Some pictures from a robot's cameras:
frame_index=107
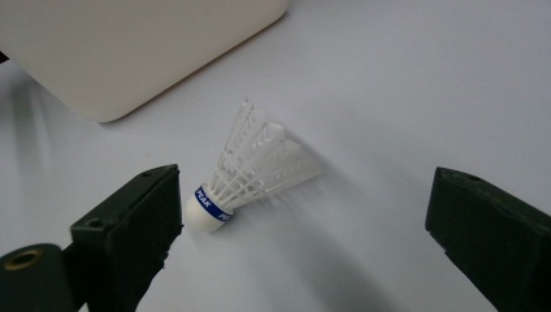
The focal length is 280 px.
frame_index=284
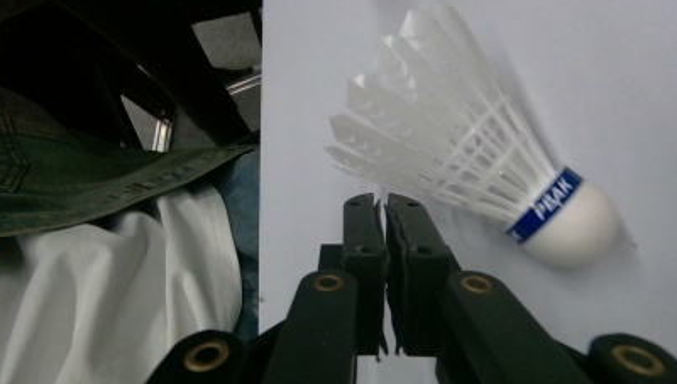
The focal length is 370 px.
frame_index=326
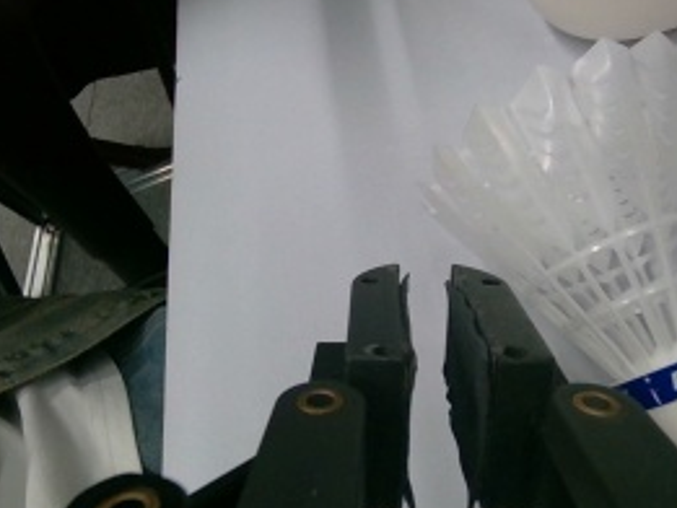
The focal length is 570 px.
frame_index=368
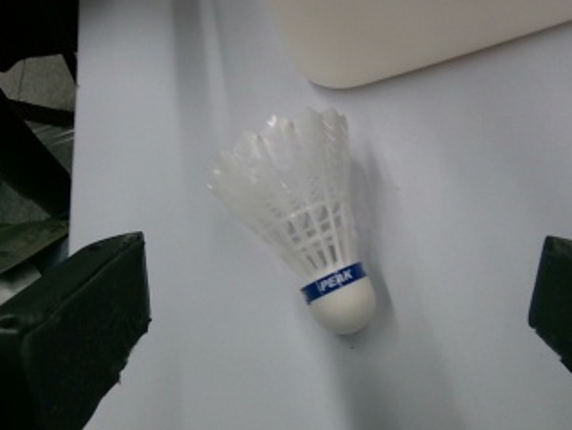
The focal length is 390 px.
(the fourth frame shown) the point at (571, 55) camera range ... 188 mm
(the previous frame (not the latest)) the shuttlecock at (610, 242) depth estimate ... 88 mm
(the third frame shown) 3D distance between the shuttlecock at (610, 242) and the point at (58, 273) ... 1610 mm
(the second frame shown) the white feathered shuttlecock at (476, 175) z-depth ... 113 mm
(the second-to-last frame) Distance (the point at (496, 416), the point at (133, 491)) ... 43 mm
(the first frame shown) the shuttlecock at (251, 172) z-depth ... 150 mm
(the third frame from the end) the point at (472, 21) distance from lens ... 164 mm
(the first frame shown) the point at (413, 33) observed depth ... 239 mm
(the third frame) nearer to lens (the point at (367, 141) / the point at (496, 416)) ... the point at (496, 416)
